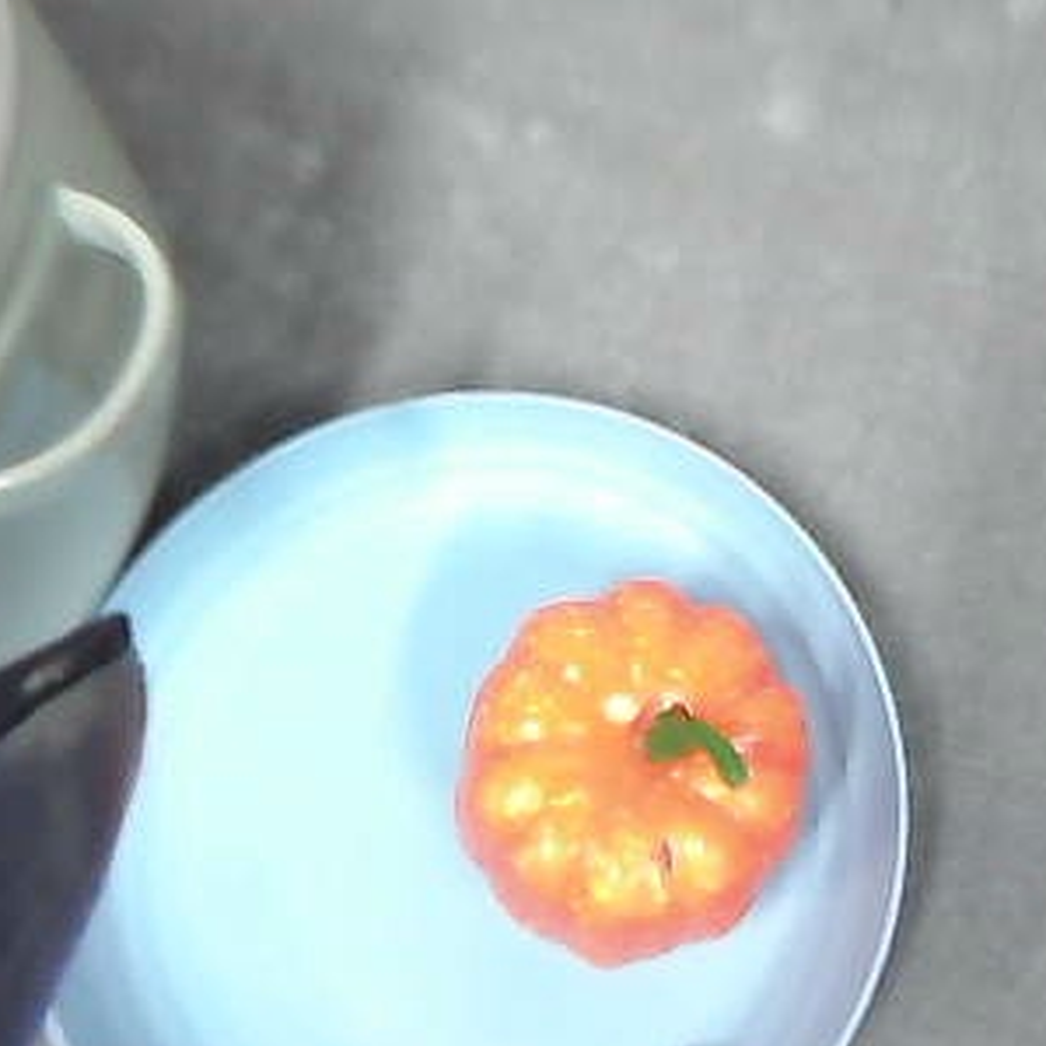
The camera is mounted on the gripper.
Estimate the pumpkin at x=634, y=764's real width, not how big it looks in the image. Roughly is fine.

~7 cm.

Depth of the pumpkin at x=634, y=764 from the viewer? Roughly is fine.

~33 cm.

